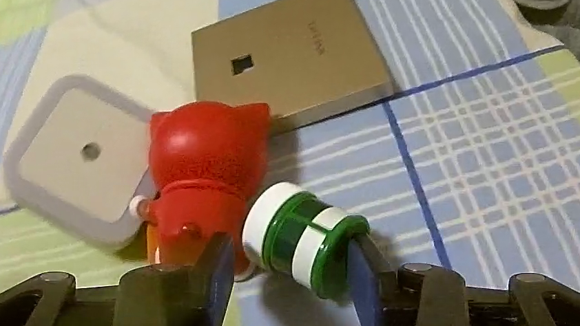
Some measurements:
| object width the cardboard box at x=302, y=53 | 89mm |
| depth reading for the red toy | 187mm |
